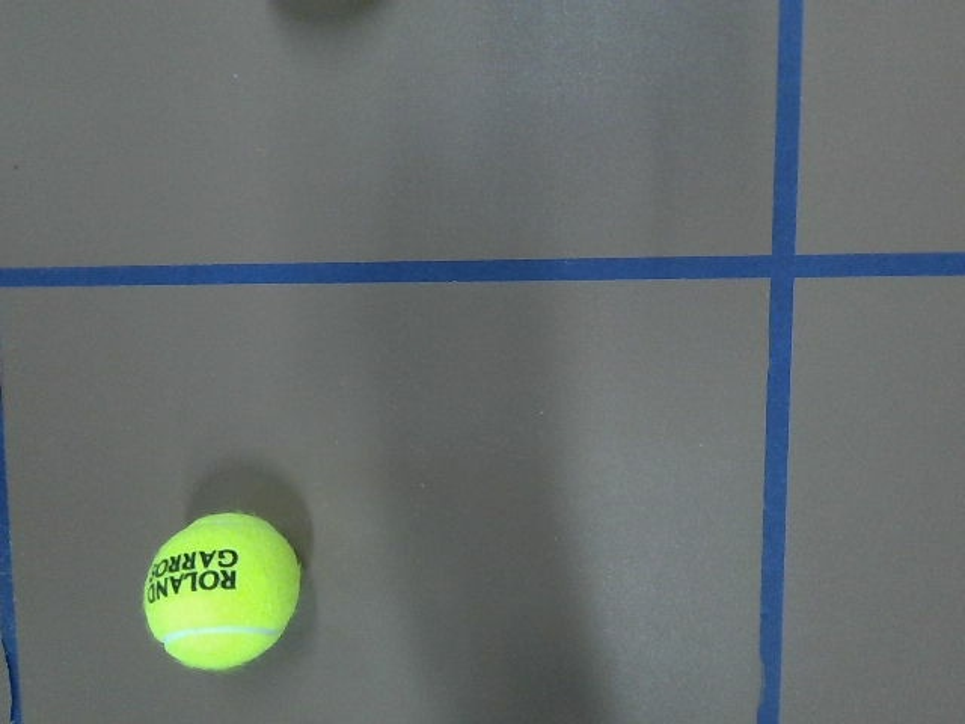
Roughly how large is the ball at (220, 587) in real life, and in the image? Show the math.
Actual size ~ 6.6 cm
Opposite edges: (178, 532), (266, 649)
Apparent size = sqrt((266 - 178)**2 + (649 - 532)**2) = 146 px
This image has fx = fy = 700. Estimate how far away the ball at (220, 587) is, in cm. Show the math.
Distance from the camera = focal length * actual size / apparent size = 700 * 6.6 / 146 = 31.6 cm
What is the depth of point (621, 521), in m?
0.333
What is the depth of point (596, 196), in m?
0.322
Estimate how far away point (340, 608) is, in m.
0.358
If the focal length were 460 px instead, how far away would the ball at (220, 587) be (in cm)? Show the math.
Distance from the camera = focal length * actual size / apparent size = 460 * 6.6 / 146 = 20.8 cm
